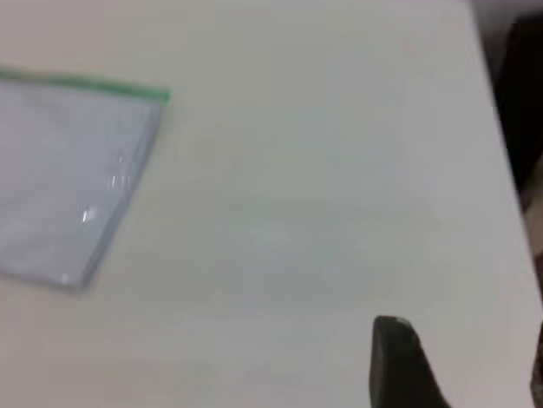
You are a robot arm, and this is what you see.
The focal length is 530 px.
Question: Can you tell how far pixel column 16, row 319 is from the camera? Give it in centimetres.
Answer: ~46.7 cm

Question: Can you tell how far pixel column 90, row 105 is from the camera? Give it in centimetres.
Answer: ~58.9 cm

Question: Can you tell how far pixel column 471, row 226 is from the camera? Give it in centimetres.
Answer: ~53.5 cm

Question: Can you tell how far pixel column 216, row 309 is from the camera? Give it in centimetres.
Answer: ~48.0 cm

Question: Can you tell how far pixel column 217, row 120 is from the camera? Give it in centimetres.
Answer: ~58.6 cm

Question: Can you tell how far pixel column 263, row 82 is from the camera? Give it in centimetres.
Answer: ~61.6 cm

